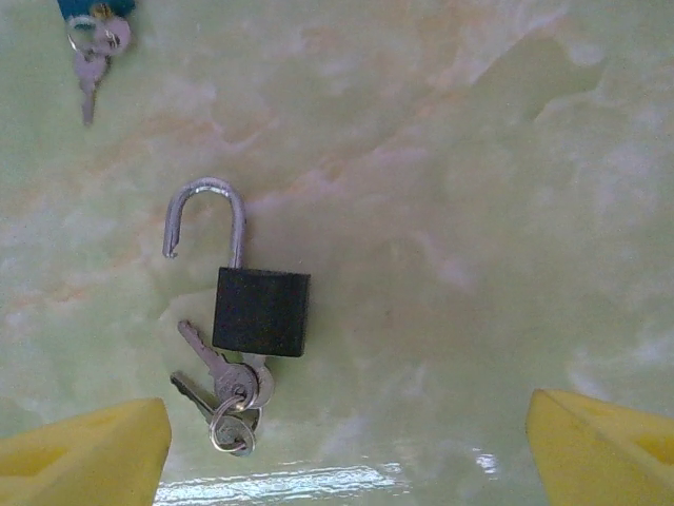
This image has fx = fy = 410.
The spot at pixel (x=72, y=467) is 9 cm above the table.
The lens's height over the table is 15 cm.
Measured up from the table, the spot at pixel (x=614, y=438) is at 8 cm.
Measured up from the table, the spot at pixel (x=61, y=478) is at 9 cm.
